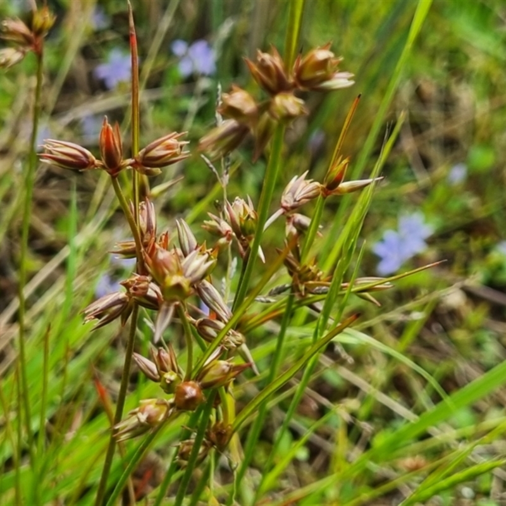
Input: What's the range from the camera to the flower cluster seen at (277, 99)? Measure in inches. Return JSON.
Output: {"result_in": 2.8}
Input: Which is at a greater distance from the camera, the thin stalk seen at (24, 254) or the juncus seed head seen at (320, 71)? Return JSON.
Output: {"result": "thin stalk"}
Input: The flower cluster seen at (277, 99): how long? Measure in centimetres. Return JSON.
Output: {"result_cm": 1.1}
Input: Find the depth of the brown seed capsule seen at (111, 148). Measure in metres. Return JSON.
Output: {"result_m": 0.083}
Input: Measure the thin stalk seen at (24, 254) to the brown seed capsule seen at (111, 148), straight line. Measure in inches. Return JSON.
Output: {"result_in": 1.2}
